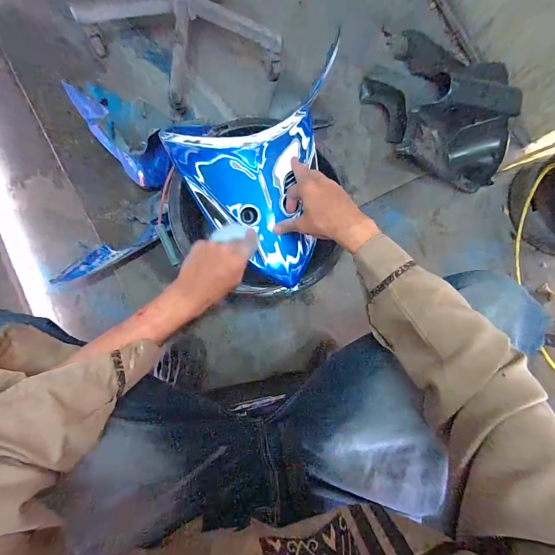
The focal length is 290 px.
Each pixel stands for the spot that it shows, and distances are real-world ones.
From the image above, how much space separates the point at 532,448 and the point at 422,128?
2.606 ft

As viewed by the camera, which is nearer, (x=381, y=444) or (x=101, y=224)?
(x=381, y=444)

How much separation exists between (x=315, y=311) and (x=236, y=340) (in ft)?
0.73

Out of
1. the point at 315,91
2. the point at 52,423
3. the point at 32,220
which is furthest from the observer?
the point at 32,220

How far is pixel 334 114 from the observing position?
32.23 inches

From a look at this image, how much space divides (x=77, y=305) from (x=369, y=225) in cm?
72.8

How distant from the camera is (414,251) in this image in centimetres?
83.8

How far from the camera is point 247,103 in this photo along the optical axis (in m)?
0.81

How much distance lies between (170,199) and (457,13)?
44.48 inches

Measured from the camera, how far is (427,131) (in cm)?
78.0

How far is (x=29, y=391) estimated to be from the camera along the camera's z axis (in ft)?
0.89

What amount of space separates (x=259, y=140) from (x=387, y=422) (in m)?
0.46

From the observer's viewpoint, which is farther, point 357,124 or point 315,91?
point 357,124

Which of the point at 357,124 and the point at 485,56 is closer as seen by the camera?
the point at 357,124

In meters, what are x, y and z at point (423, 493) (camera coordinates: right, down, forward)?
(0.180, 0.266, 0.352)

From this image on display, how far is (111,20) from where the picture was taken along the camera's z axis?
0.76 metres

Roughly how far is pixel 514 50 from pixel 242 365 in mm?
1214

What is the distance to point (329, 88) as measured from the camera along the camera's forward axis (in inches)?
31.90

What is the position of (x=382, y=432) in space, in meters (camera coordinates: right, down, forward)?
(0.137, 0.203, 0.374)

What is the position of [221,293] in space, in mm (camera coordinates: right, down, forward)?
(-80, 23, 407)

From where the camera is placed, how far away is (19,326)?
1.049ft

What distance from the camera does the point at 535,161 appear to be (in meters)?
0.80

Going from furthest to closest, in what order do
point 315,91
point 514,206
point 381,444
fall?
point 514,206, point 315,91, point 381,444
